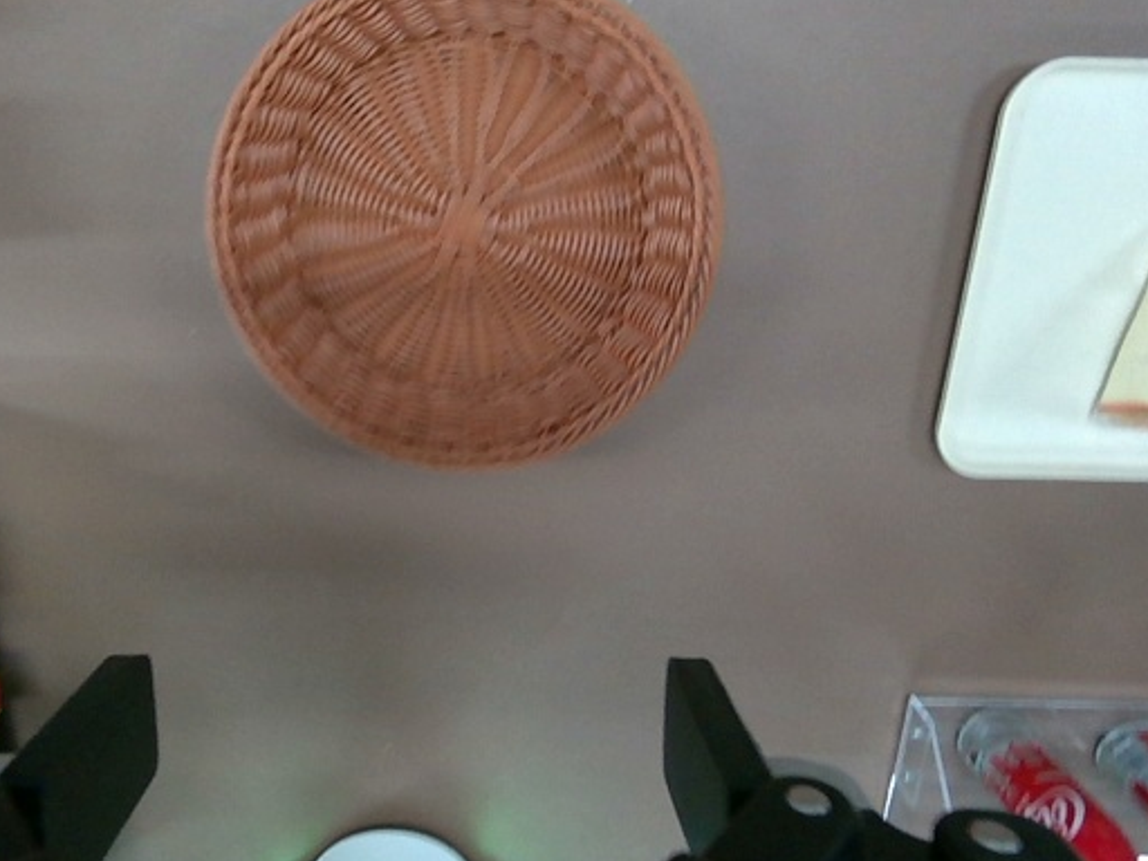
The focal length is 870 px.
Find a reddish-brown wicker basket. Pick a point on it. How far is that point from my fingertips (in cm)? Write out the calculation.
Where the fingertips would meet: at (416, 671), depth ~ 16.3 cm
Reddish-brown wicker basket: at (463, 218), depth ~ 53.8 cm
Forward = object depth - fingertip depth = 53.8 - 16.3 = 37.5 cm
Right of the fingertips ~ 0.1 cm
Down from the fingertips ~ -16.0 cm
Distance = sqrt(forward**2 + right**2 + down**2) = sqrt(37.5**2 + 0.1**2 + (-16.0)**2) = 40.8 cm
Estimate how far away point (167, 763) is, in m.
0.693
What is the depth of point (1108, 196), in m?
0.535
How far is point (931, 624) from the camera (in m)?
0.639
